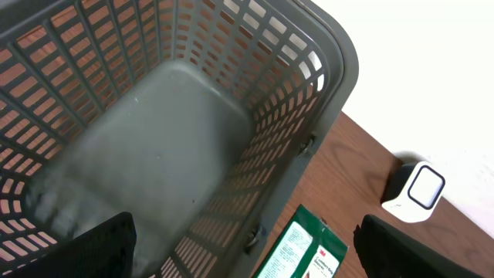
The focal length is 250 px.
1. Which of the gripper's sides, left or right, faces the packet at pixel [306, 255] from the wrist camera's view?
right
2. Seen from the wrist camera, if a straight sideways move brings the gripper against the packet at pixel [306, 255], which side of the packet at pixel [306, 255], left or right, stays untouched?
right
